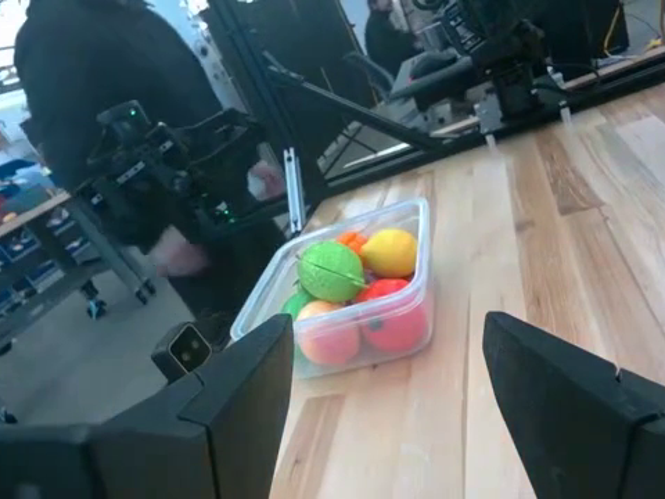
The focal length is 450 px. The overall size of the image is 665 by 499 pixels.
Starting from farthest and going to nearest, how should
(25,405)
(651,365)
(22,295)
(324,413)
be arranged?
1. (22,295)
2. (25,405)
3. (324,413)
4. (651,365)

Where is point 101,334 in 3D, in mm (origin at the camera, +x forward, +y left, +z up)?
(3299, 1675, -620)

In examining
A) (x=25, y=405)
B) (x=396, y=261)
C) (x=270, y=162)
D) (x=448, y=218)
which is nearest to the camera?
(x=396, y=261)

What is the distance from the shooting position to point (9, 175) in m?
3.638

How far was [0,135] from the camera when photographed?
13.520 feet

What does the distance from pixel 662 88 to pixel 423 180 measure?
0.336 metres

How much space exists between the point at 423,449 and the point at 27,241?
388.0cm

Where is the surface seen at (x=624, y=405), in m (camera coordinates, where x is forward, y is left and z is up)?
(0.060, -0.040, -0.021)

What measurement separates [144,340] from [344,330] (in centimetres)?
282.3

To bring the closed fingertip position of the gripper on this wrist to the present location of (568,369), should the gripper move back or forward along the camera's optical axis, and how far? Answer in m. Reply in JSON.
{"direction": "back", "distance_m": 0.037}

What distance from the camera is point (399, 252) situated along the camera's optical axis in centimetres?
38.0

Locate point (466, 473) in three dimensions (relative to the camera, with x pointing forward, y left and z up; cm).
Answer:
(24.8, -7.5, -12.6)

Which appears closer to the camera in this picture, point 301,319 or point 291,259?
point 301,319

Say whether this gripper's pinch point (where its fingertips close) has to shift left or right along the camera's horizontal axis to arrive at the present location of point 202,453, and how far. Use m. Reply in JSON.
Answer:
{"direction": "left", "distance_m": 0.030}

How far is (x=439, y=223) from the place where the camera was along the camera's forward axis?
0.530 meters

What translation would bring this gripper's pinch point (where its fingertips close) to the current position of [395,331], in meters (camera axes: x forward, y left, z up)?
(0.224, -0.033, -0.042)

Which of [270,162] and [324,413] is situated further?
[270,162]

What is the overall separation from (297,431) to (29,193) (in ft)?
11.177

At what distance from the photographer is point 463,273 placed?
1.375 feet

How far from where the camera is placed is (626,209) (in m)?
0.388

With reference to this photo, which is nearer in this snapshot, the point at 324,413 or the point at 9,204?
the point at 324,413

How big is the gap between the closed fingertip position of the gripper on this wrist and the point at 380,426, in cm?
22.3

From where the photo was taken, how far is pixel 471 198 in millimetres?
547

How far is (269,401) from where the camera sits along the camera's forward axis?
8.3 cm

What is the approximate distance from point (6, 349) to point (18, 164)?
160.7cm

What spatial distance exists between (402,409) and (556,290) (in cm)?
15.1

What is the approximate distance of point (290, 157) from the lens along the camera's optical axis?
778 mm
